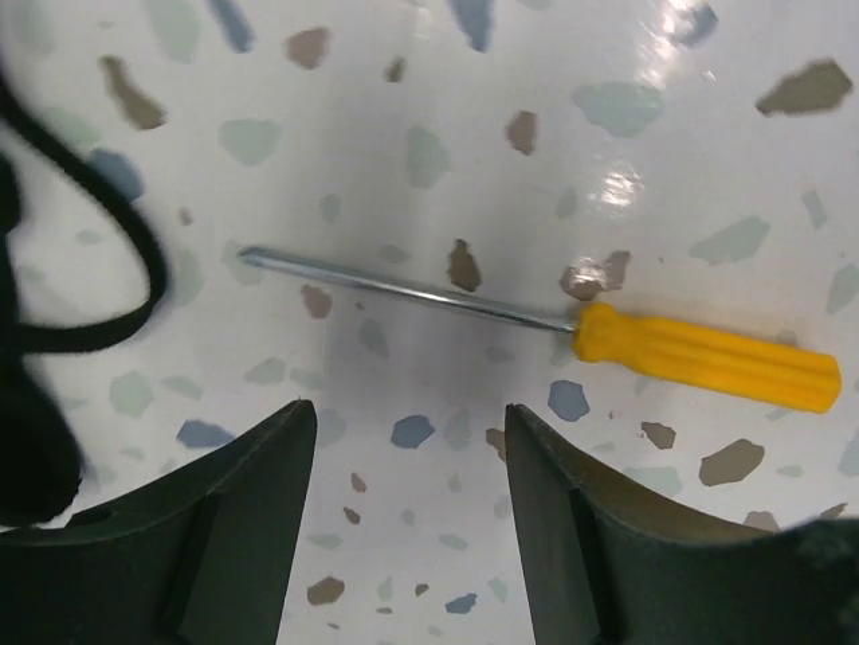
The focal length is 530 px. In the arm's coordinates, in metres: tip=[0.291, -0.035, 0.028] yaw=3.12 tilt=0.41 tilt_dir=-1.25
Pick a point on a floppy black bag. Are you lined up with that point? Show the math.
Floppy black bag: pixel (40, 453)
Spot straight below the gripper: (419, 380)
Offset right in the image ≈ -0.128 m
Offset up in the image ≈ -0.031 m
Image right, in the arm's axes = (cos(yaw), sin(yaw)) = (cos(3.12), sin(3.12)) = (-1.000, 0.022)
Image up, in the arm's axes = (-sin(yaw), cos(yaw)) = (-0.022, -1.000)
Move = offset right * image right + offset up * image up = -0.128 * (-1.000, 0.022) + (-0.031) * (-0.022, -1.000) = (0.129, 0.028) m
Target = tip + move = (0.291, -0.035) + (0.129, 0.028) = (0.420, -0.007) m
Distance to move = sqrt(0.129^2 + 0.028^2) = 0.132 m
Lined up (within 0.02 m)? 0.132 >= 0.02, so no
